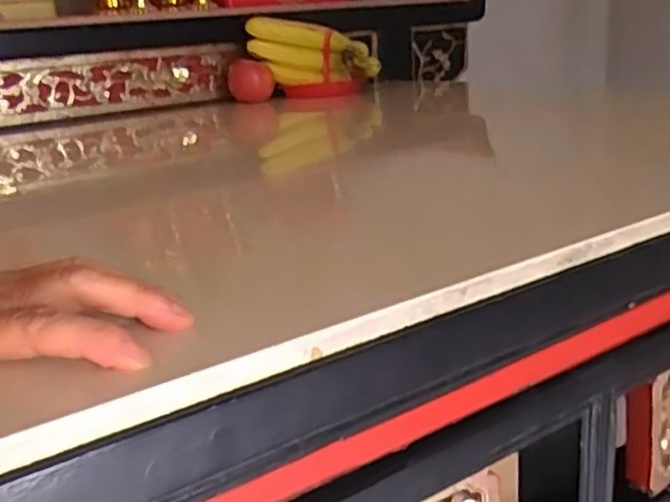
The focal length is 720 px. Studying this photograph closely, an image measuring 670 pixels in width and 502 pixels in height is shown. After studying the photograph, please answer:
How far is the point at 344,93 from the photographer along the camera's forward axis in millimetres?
1268

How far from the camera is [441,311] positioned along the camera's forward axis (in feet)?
1.084

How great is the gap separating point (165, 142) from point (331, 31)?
35.0 cm

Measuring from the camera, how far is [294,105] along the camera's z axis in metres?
1.282

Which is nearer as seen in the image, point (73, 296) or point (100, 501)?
point (100, 501)

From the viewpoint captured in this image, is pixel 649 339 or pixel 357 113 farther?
pixel 357 113

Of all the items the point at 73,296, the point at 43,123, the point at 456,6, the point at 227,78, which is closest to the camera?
the point at 73,296

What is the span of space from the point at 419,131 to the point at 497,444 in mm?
1319

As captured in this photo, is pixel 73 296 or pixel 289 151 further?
pixel 289 151

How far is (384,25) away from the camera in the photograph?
1.508 metres

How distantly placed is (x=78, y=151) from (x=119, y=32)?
0.220 meters

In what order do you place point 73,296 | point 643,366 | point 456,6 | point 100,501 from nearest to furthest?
1. point 100,501
2. point 73,296
3. point 643,366
4. point 456,6

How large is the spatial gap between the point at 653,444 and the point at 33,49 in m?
1.035

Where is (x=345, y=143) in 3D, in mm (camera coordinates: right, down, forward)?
(19, -194, 1289)

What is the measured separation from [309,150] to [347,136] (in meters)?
0.078

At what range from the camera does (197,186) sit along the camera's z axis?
4.485 ft

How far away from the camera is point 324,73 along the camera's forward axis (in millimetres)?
1260

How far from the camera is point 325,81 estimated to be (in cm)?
125.6

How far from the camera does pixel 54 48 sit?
1.143 meters

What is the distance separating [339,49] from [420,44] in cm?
37.9

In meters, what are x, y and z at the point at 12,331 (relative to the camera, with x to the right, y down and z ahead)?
(-0.123, 0.031, 0.271)

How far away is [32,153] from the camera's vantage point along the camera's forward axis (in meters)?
1.143

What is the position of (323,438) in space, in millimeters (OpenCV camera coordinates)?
(-5, 79, 303)
